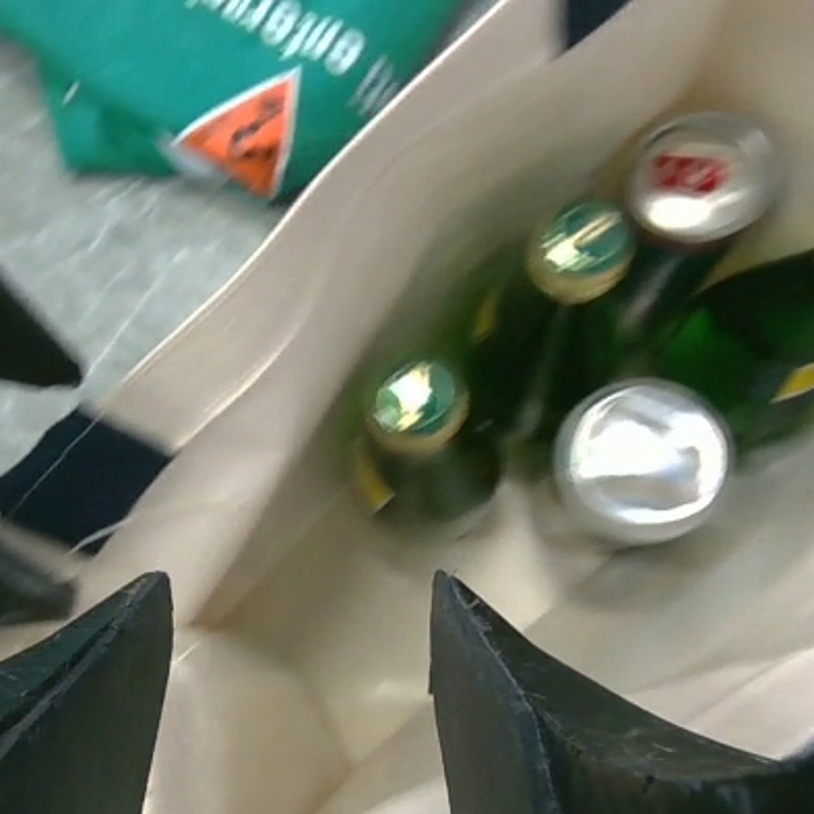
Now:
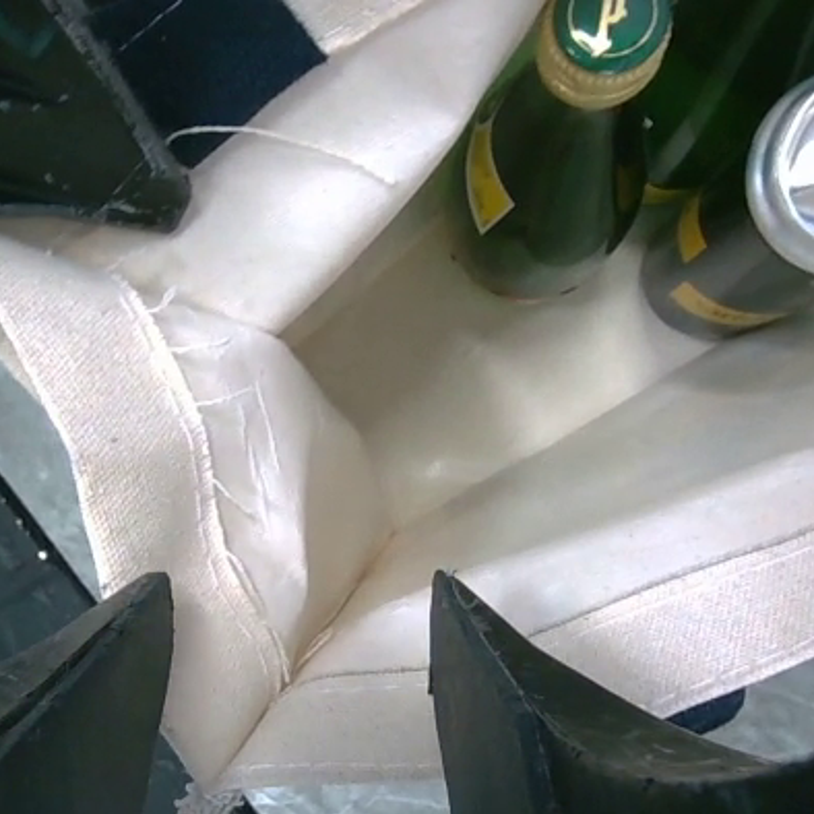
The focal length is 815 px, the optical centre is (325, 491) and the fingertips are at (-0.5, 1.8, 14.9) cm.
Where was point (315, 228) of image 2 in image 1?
[196, 549]
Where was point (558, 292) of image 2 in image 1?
[454, 538]
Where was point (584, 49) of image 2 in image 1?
[393, 427]
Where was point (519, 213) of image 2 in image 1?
[401, 497]
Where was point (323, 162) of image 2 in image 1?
[191, 510]
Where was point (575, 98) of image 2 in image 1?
[401, 451]
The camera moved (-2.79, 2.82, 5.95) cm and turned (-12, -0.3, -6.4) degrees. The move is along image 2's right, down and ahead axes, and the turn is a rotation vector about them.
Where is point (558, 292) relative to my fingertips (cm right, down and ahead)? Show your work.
In image 1: (454, 538)
Lens distortion: small
With the camera's turn undone = (454, 538) rotated by (12, 0.3, 6.4) degrees = (463, 381)
Shift in x = 463 − 558 = -95 px
Pixels from centre = 463 − 325 = 138 px
Depth = (focal length × move right − pixels from centre × move ahead) ÷ shift = (815 × (-2.79) − 138 × 5.95) ÷ (-95) = (-2273.85 − 821.1) ÷ (-95) = -3094.95 ÷ (-95) = 32.6 cm
Right of the camera = (x − centre x) × depth ÷ focal length = (558 − 325) × 32.6 ÷ 815 = 9.3 cm
Down from the camera = (y − centre y) × depth ÷ focal length = (292 − 491) × 32.6 ÷ 815 = -8.0 cm
Offset = (right, down, depth) − fingertips = (9.3, -8.0, 32.6) − (-0.5, 1.8, 14.9) = (9.8, -9.8, 17.7) cm
Between the fingers? no
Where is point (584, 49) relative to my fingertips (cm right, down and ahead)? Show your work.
In image 1: (393, 427)
Lens distortion: small
With the camera's turn undone = (393, 427) rotated by (12, 0.3, 6.4) degrees = (417, 259)
Shift in y = 259 − 49 = 210 px
Pixels from centre = 259 − 491 = -232 px
Depth = (focal length × move down − pixels from centre × move ahead) ÷ shift = (815 × 2.82 − (-232) × 5.95) ÷ 210 = (2298.3 − (-1380.4)) ÷ 210 = 3678.7 ÷ 210 = 17.5 cm
Right of the camera = (x − centre x) × depth ÷ focal length = (584 − 325) × 17.5 ÷ 815 = 5.6 cm
Down from the camera = (y − centre y) × depth ÷ focal length = (49 − 491) × 17.5 ÷ 815 = -9.5 cm
Offset = (right, down, depth) − fingertips = (5.6, -9.5, 17.5) − (-0.5, 1.8, 14.9) = (6.1, -11.3, 2.6) cm
Between the fingers? no
